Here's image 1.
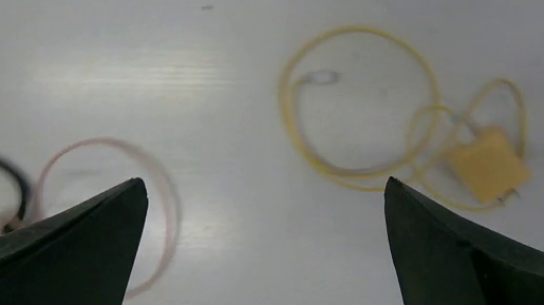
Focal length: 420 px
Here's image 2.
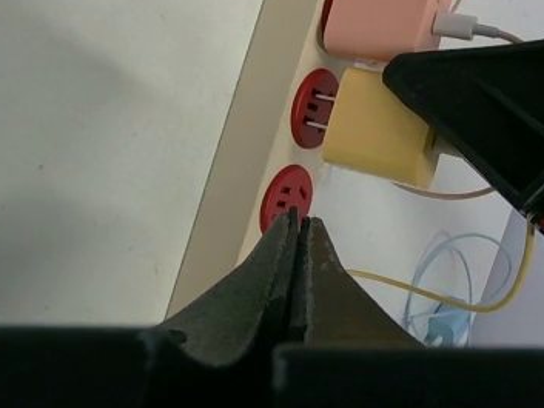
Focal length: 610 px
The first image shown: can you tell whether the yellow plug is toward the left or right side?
right

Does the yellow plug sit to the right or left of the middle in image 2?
right

